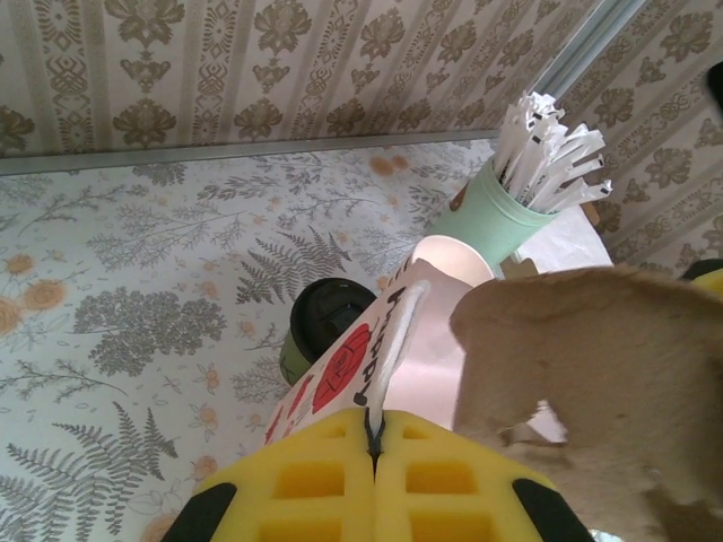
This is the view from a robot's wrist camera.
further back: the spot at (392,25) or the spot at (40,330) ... The spot at (392,25)
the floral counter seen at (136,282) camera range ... 433 millimeters
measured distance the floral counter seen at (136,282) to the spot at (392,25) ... 438 millimeters
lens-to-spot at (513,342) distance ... 134 millimeters
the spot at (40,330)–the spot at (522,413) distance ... 413 millimeters
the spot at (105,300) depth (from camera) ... 413 millimeters
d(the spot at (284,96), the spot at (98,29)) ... 223 millimeters
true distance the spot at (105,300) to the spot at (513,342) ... 403 millimeters
